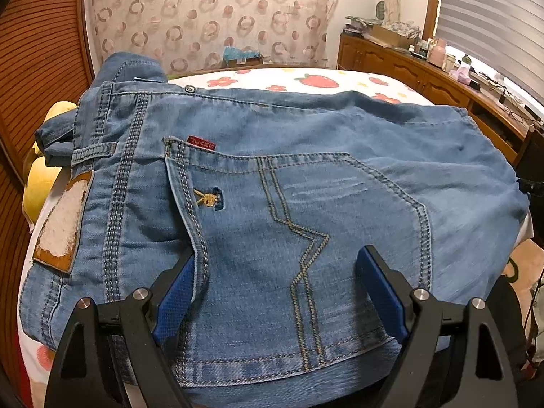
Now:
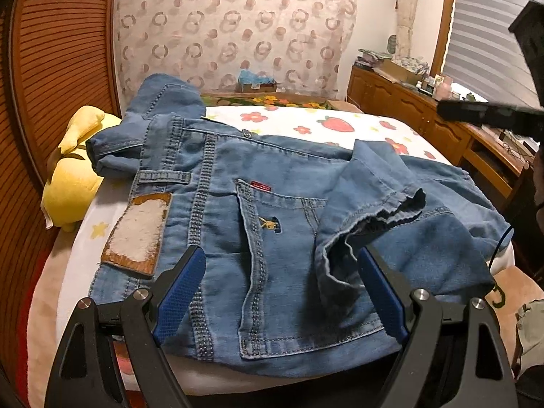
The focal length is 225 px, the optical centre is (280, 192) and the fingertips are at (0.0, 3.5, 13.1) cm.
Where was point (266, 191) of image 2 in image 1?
[208, 149]
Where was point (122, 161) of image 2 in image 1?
[65, 146]
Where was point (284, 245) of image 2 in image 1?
[226, 227]
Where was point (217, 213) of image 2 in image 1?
[140, 188]
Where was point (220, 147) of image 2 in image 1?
[152, 106]
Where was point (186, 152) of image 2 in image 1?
[116, 119]
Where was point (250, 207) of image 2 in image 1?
[183, 177]
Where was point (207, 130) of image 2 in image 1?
[139, 90]
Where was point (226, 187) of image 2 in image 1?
[153, 149]
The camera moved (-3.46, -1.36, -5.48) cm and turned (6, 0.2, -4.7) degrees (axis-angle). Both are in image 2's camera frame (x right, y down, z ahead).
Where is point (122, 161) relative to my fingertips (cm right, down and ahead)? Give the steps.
Match in image 1: (65, 146)
Lens distortion: too large to triangulate
Estimated depth ≈ 19.9 cm
Right of the camera ≈ -17.3 cm
Down from the camera ≈ -3.4 cm
Offset = (right, down, depth) − fingertips = (-17.3, -3.4, 19.9) − (0.0, 3.5, 13.1) = (-17.3, -6.9, 6.8) cm
Between the fingers? no
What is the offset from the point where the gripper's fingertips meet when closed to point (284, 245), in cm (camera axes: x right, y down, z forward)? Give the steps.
Match in image 1: (226, 227)
Lens distortion: small
Without the rotation = (226, 227) rotated by (-6, -0.2, 4.7) degrees = (220, 247)
Disparity in x = 220 − 284 = -64 px
Pixels from centre = 220 − 280 = -60 px
Depth = (focal length × move right − pixels from centre × move ahead) / disparity = (225 × (-3.46) − (-60) × (-5.48)) / (-64) = (-778.5 − 328.8) / (-64) = -1107.3 / (-64) = 17.3 cm
Right of the camera = (x − centre x) × depth / focal length = (284 − 280) × 17.3 / 225 = 0.3 cm
Down from the camera = (y − centre y) × depth / focal length = (245 − 192) × 17.3 / 225 = 4.1 cm
Offset = (right, down, depth) − fingertips = (0.3, 4.1, 17.3) − (0.0, 3.5, 13.1) = (0.3, 0.6, 4.2) cm
Between the fingers? no
